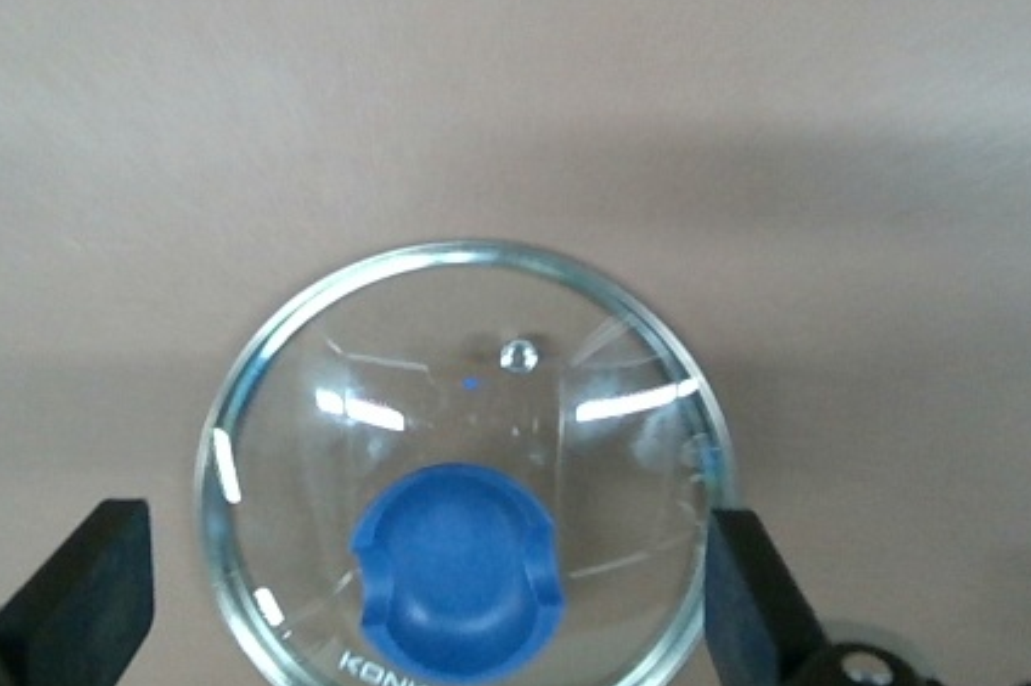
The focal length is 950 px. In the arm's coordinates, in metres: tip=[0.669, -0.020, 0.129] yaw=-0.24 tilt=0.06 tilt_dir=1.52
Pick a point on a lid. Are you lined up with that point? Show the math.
Lid: pixel (463, 480)
Spot straight below the gripper: (462, 383)
Error right in the image ≈ 0.002 m
Error up in the image ≈ -0.014 m
Image right, in the arm's axes = (cos(yaw), sin(yaw)) = (cos(-0.24), sin(-0.24)) = (0.971, -0.238)
Image up, in the arm's axes = (-sin(yaw), cos(yaw)) = (0.238, 0.971)
Move = error right · image right + error up · image up = 0.002 · (0.971, -0.238) + (-0.014) · (0.238, 0.971) = (-0.001, -0.014) m
Goal = tip + move = (0.669, -0.020) + (-0.001, -0.014) = (0.668, -0.034) m
Length of the move = √((-0.001)² + (-0.014)²) = 0.014 m
Lined up (within 0.02 m)? 0.014 < 0.02, so yes
